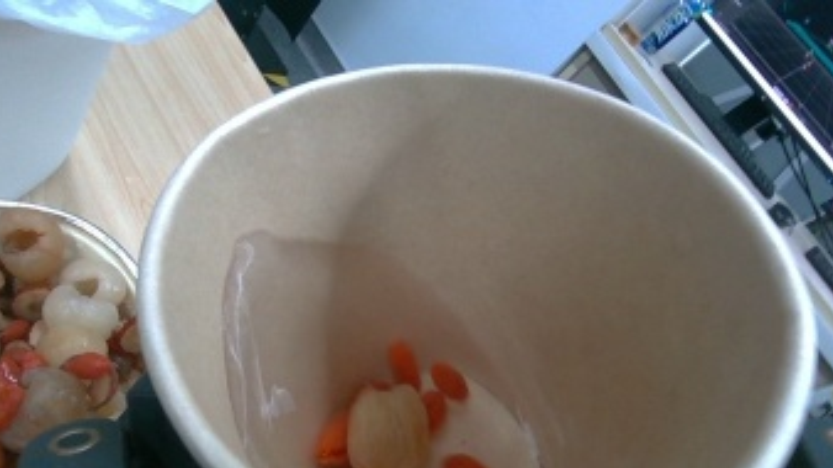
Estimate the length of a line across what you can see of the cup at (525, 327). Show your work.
Actual span ≈ 8.2 cm
Opposite edges: (141, 327), (812, 327)
Span in the image = 812 - 141 = 671 px
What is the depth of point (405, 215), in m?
0.124
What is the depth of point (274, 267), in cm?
10.4
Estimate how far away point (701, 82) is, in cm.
172.7
